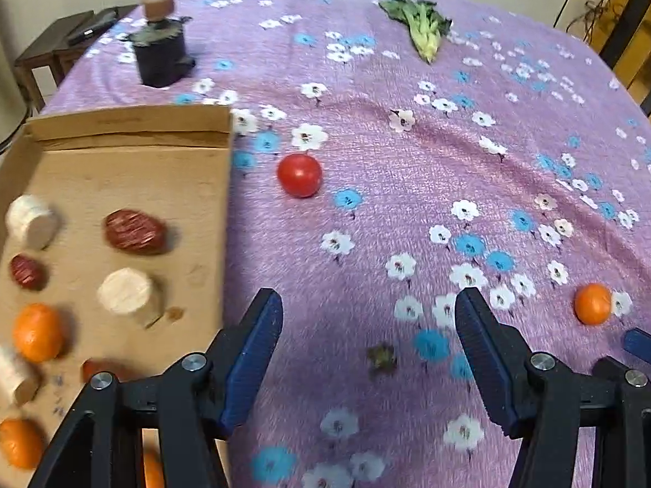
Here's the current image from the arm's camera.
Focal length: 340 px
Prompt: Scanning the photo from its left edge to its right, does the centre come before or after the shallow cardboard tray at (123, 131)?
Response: After.

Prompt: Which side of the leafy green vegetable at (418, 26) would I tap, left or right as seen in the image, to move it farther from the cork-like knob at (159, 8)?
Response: Left.

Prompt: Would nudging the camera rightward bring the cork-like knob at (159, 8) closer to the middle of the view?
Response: No.

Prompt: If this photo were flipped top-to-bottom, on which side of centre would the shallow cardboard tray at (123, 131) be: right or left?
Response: Left.

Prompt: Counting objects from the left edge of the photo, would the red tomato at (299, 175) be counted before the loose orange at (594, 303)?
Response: Yes.

